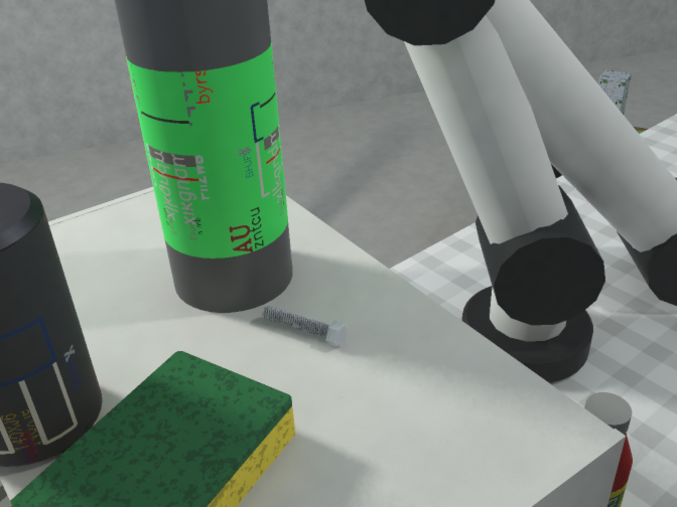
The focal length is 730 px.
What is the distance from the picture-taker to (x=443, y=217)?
2.784 m

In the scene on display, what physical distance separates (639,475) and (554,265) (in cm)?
19.4

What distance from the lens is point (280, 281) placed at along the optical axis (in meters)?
0.447

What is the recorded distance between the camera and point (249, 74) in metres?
0.367

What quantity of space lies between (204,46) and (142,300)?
174 mm

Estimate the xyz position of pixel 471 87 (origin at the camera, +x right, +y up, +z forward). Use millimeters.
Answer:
(105, 131, 572)

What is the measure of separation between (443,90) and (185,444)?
1.216 feet

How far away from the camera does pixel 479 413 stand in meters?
0.362

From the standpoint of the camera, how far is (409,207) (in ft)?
9.371

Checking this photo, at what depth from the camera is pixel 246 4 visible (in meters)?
0.350

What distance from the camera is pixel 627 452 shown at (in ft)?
1.640

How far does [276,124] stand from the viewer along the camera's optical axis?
0.403 metres

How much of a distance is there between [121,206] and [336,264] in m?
0.184

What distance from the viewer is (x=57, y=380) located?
33.1 cm

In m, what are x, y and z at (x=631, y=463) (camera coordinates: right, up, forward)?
(0.204, -0.146, 0.506)

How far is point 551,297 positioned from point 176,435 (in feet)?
1.437

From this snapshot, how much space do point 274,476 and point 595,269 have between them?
418 mm

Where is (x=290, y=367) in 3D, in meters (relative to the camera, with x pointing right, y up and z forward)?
(-0.026, -0.062, 0.396)
